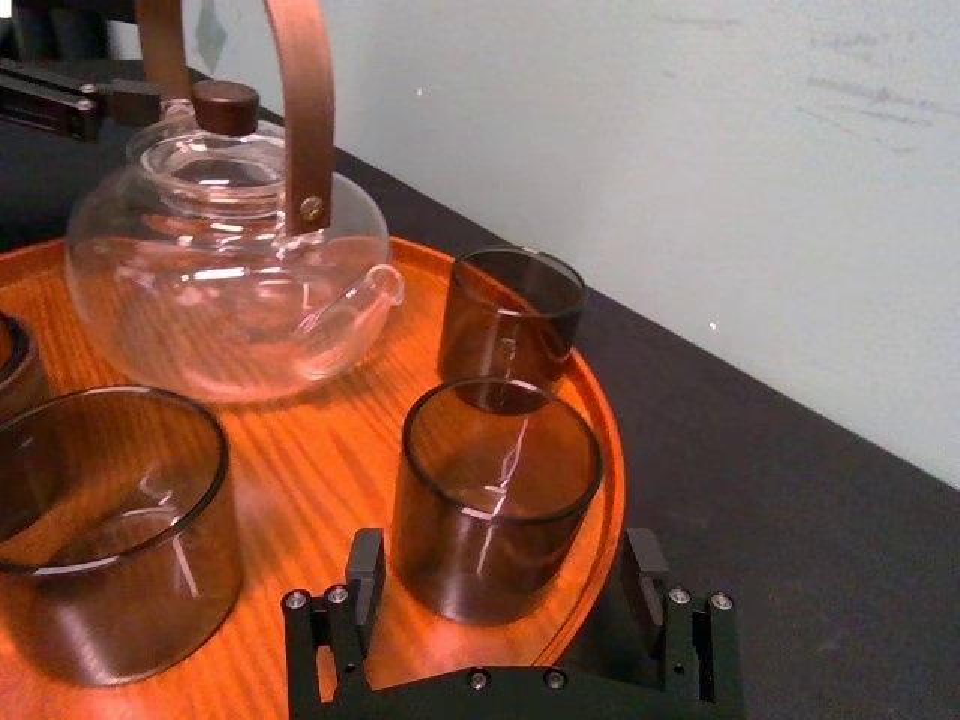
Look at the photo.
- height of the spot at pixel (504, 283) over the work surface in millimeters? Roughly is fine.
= 47
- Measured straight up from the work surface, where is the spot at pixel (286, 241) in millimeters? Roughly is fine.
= 82
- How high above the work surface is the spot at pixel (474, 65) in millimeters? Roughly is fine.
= 110
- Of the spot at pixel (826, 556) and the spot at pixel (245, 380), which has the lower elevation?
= spot at pixel (826, 556)
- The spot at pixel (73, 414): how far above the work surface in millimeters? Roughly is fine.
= 58
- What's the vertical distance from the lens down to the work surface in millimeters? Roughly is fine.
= 194
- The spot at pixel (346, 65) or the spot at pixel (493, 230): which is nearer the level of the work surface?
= spot at pixel (493, 230)
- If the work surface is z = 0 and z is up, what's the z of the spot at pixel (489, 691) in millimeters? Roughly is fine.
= 86
